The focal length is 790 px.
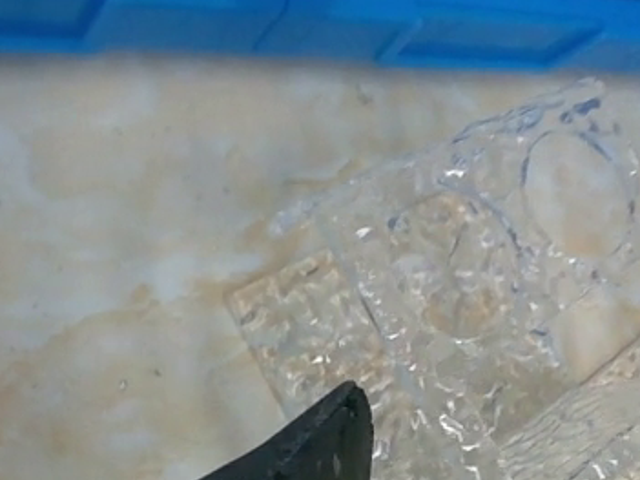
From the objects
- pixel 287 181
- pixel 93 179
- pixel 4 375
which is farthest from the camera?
pixel 287 181

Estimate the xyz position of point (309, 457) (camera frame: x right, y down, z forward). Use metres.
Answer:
(-0.001, 0.029, 0.108)

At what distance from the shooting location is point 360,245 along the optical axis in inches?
10.50

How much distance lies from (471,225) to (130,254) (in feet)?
0.38

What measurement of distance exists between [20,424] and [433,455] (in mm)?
120

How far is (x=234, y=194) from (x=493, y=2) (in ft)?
0.32

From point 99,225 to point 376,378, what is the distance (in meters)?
0.09

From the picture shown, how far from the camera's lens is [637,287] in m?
0.31

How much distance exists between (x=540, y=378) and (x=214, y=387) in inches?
4.62

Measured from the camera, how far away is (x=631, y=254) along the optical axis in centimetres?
31.2

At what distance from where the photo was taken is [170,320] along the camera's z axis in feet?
0.79

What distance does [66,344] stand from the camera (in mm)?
229

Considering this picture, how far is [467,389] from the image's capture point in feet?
0.88

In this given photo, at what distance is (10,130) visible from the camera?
23.8 centimetres

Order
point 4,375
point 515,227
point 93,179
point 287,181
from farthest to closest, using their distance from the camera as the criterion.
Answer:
point 515,227 → point 287,181 → point 93,179 → point 4,375

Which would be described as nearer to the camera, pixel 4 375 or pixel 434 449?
pixel 4 375

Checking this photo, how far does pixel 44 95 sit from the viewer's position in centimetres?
24.4

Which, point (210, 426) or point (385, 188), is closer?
point (210, 426)

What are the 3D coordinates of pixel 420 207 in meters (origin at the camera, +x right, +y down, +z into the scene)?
(0.036, -0.012, 0.279)

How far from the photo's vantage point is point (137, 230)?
243mm

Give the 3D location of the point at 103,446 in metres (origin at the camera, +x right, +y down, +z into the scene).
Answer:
(-0.056, 0.055, 0.225)

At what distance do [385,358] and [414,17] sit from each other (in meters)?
0.11

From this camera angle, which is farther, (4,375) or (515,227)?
(515,227)
